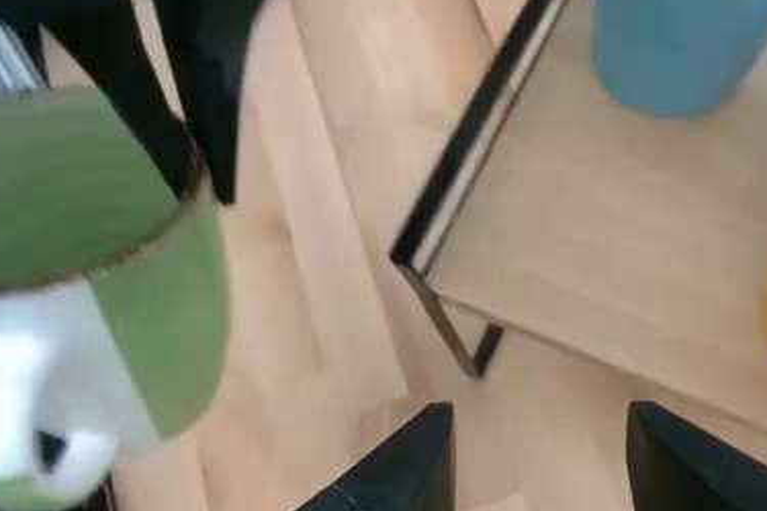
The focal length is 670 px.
[INFO] the white handle at pixel (13, 401) side-to-side offset: Left by 4.9 inches
[INFO] the white handle at pixel (13, 401) camera range: 6.3 inches
